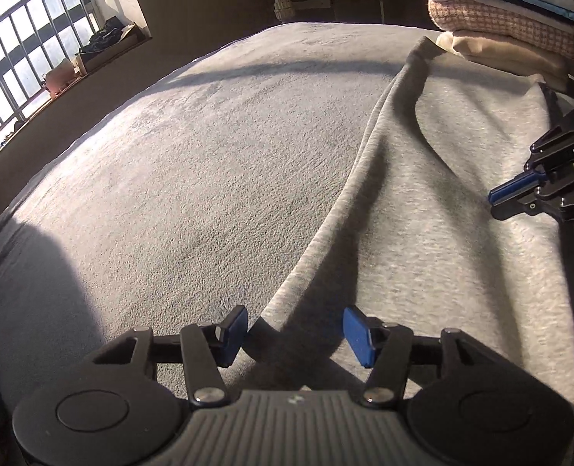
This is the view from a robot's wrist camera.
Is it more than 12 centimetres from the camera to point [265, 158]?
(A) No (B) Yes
B

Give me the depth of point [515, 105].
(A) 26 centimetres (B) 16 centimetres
A

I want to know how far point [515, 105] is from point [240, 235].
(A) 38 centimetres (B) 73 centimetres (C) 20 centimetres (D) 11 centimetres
A

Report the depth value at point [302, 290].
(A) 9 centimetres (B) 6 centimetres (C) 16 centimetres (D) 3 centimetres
C

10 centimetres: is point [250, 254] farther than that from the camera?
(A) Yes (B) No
A

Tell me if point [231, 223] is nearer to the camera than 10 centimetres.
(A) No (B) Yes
A

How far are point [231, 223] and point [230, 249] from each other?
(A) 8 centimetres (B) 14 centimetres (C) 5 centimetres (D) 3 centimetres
D

